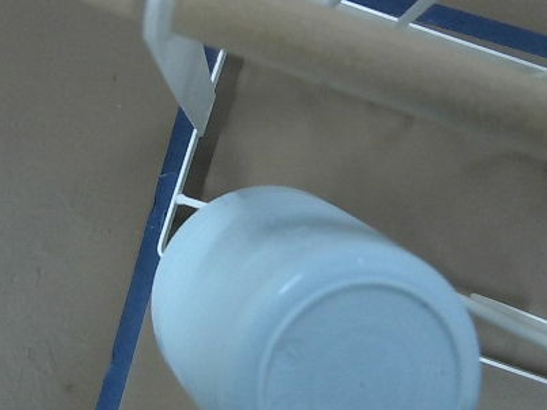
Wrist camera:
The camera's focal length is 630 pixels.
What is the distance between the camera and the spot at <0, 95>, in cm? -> 27.9 centimeters
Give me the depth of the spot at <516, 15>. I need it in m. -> 0.290 meters
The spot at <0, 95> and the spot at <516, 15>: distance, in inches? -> 9.3 inches
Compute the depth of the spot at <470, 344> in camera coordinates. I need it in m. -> 0.137 meters
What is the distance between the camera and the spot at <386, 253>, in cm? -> 13.2 centimeters
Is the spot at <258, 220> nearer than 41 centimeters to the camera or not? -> Yes
